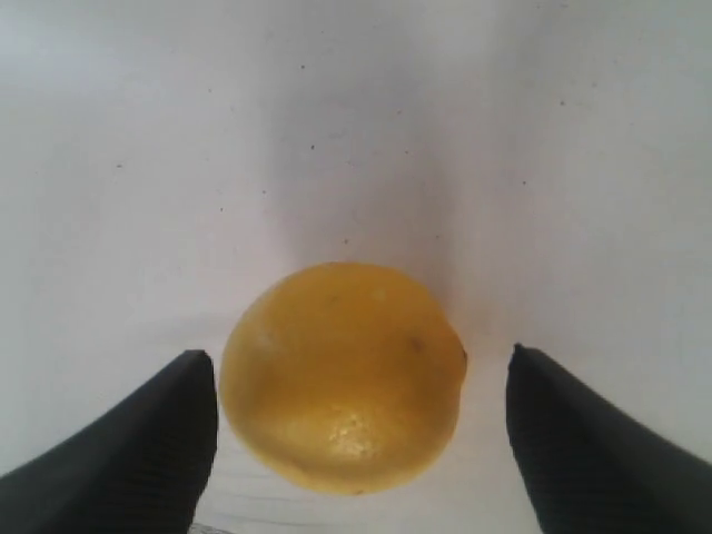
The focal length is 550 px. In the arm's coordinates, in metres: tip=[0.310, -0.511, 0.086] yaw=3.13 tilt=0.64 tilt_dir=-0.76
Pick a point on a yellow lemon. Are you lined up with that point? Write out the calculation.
Yellow lemon: pixel (344, 379)
Spot straight below the gripper: (361, 388)
Gap right in the image ≈ -0.001 m
Gap up in the image ≈ 0.002 m
Image right, in the arm's axes = (cos(yaw), sin(yaw)) = (cos(3.13), sin(3.13)) = (-1.000, 0.012)
Image up, in the arm's axes = (-sin(yaw), cos(yaw)) = (-0.012, -1.000)
Move = gap right × image right + gap up × image up = -0.001 × (-1.000, 0.012) + 0.002 × (-0.012, -1.000) = (0.001, -0.002) m
New position = tip + move = (0.310, -0.511) + (0.001, -0.002) = (0.311, -0.513) m
Length of the move = √(0.001² + (-0.002)²) = 0.002 m
Lined up (within 0.02 m)? 0.002 < 0.02, so yes
